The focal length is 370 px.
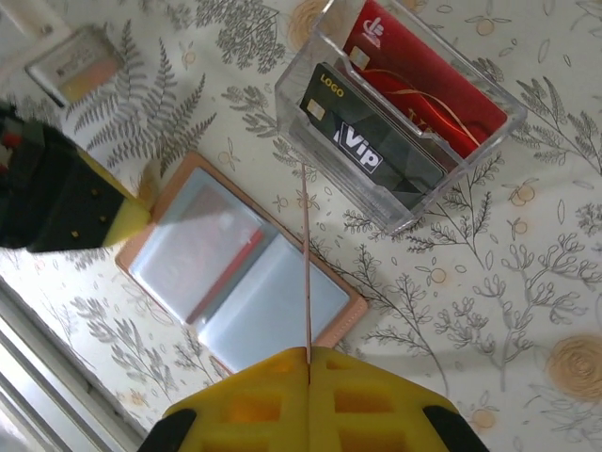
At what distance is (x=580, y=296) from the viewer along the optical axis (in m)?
0.211

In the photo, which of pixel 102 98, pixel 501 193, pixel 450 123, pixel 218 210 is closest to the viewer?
pixel 450 123

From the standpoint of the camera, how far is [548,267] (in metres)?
0.213

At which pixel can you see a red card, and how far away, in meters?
(422,81), 0.174 meters

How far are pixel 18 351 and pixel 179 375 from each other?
0.151m

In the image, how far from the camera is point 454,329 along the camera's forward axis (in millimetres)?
228

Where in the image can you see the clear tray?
[401, 224]

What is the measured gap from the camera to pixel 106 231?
0.225m

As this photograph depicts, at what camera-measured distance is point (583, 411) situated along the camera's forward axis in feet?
0.705

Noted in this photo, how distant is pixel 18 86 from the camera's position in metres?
0.286

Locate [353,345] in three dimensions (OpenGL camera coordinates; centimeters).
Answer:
(3.3, -7.9, -24.2)

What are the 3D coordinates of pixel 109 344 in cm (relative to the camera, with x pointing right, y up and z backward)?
(-15.2, -9.3, -28.6)

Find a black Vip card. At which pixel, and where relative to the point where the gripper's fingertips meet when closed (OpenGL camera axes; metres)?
(362,140), offset (0.030, 0.081, -0.105)

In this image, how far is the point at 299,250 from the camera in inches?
9.42

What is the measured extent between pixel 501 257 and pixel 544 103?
0.092 meters

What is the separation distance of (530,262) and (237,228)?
0.592ft

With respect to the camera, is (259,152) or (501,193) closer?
(501,193)

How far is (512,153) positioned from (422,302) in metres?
0.104

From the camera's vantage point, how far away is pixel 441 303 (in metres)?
0.228
